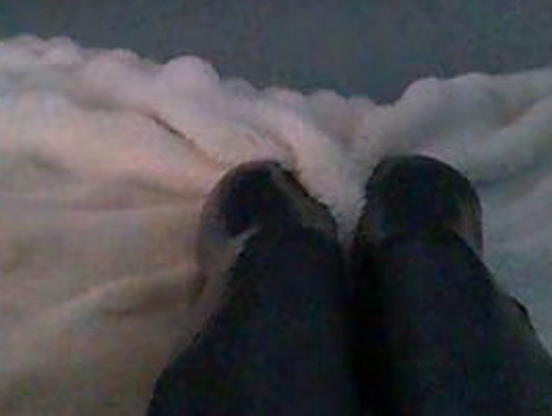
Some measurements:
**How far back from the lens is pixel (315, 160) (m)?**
0.106

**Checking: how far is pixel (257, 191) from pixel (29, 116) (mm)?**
53

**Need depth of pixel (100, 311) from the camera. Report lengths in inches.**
3.8

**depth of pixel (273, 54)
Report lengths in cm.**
43.2

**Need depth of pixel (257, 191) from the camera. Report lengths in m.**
0.089

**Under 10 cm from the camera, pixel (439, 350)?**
Yes.

